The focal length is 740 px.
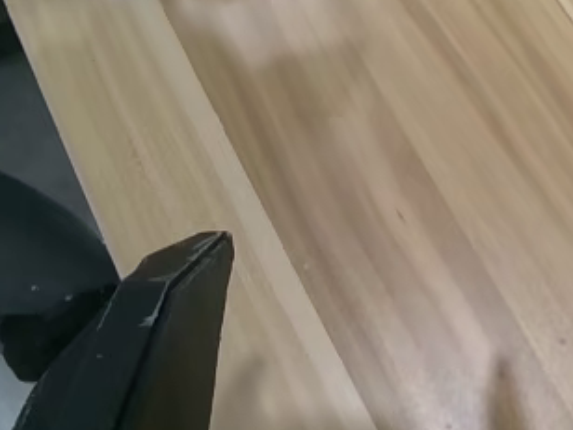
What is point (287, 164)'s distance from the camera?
0.258 metres

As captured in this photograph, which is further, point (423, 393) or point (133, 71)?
point (133, 71)

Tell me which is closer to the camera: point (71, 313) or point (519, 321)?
point (519, 321)

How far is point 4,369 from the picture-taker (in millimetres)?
866

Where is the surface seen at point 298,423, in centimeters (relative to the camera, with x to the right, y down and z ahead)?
(0.4, 6.4, 22.8)

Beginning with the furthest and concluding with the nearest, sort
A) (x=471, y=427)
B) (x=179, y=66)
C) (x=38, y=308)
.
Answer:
1. (x=38, y=308)
2. (x=179, y=66)
3. (x=471, y=427)

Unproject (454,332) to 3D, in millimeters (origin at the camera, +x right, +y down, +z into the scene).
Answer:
(54, 37, 231)

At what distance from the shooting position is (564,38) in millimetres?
260

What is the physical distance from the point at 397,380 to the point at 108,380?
154mm

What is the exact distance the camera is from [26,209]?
44.8 cm

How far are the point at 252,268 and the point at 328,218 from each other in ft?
0.100

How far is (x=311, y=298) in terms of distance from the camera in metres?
0.241

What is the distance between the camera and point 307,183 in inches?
10.02

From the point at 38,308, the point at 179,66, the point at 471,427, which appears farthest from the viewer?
the point at 38,308

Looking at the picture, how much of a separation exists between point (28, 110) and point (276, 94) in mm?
761

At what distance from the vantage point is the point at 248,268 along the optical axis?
0.811 feet

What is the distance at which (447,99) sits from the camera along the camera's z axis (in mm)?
258

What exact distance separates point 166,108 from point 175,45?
26mm

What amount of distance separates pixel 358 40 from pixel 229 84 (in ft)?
0.164

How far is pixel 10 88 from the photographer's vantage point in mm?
973

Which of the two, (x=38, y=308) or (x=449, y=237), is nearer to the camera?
(x=449, y=237)

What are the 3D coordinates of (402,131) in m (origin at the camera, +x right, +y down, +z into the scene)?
(0.042, -0.030, 0.257)

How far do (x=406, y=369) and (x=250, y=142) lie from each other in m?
0.096
